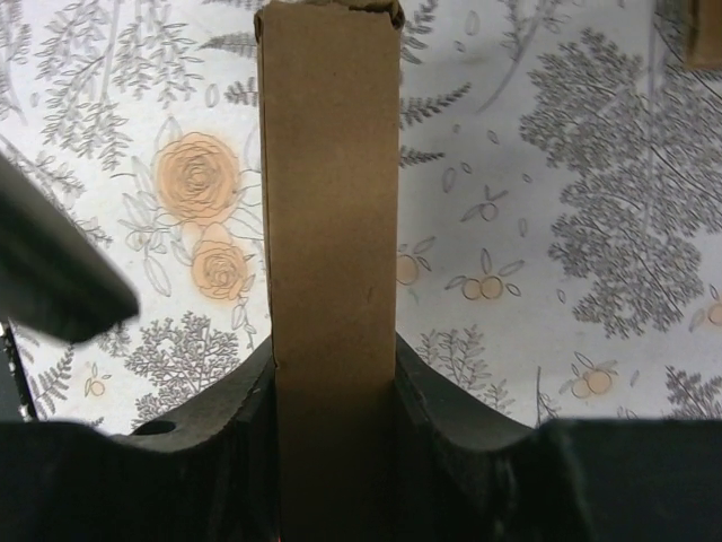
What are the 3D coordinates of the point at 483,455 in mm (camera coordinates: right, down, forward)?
(11, 16, 44)

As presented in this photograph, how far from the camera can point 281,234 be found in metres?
0.091

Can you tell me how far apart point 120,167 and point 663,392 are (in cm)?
25.4

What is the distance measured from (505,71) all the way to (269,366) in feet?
0.498

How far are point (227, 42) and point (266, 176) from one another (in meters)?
0.141

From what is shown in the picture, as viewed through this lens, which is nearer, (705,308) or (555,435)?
(555,435)

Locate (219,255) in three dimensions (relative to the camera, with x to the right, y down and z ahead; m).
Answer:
(-0.064, -0.007, 0.216)

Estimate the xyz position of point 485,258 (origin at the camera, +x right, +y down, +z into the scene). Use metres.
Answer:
(0.051, -0.005, 0.205)

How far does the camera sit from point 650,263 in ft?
0.655

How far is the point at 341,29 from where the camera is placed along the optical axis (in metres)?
0.086

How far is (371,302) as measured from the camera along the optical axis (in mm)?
97

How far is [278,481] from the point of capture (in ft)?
0.329

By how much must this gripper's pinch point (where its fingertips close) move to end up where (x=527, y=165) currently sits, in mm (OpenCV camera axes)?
(74, -62, 49)

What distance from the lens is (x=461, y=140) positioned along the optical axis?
7.81 inches

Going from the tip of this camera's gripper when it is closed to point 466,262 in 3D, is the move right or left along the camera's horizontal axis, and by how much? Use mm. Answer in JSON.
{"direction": "right", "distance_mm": 52}

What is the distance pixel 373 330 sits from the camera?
3.88 inches

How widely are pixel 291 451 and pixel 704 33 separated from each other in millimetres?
171

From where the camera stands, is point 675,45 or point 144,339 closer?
point 675,45

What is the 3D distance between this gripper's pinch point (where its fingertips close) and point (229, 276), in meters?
0.087

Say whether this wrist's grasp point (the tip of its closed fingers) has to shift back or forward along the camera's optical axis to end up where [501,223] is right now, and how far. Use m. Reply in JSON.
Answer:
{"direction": "forward", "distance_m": 0.054}

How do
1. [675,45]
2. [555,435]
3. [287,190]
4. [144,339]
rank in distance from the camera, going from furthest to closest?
[144,339]
[675,45]
[287,190]
[555,435]

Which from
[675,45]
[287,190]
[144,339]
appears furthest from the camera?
[144,339]

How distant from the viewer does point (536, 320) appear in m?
0.208

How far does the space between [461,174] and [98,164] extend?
160mm

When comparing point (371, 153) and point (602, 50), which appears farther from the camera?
point (602, 50)

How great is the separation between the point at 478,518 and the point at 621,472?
2.3cm

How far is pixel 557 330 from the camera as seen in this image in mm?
208
